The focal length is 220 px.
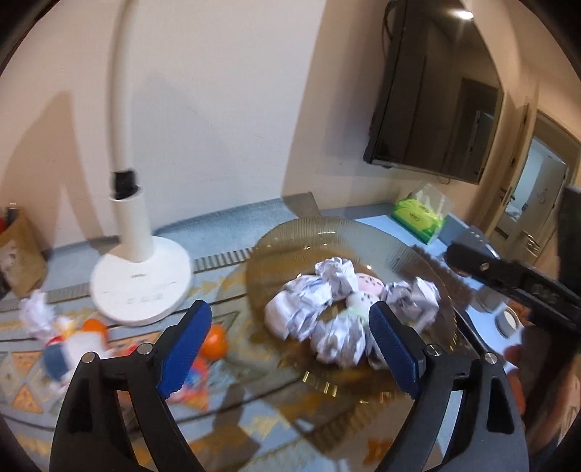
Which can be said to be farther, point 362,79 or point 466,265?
point 362,79

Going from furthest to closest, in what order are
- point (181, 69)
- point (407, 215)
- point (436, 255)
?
point (407, 215)
point (436, 255)
point (181, 69)

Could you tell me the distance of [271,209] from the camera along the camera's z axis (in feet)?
1.384

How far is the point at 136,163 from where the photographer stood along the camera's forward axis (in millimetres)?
252

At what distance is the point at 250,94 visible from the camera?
0.276 metres

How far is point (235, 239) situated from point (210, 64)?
0.916 ft

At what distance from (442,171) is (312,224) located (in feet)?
1.543

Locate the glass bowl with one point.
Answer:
(275, 236)

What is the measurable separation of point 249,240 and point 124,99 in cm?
28.5

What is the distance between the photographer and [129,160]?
0.196m

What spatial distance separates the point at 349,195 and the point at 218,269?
36.9cm

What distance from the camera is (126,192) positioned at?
0.690ft

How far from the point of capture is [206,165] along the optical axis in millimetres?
316

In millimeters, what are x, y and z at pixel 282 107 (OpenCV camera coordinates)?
(-9, -217, 313)

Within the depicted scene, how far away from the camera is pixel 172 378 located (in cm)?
6.2

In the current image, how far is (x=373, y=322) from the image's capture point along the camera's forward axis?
0.105 m

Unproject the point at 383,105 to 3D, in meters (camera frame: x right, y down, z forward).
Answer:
(0.152, -0.218, 0.284)

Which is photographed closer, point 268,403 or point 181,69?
point 268,403
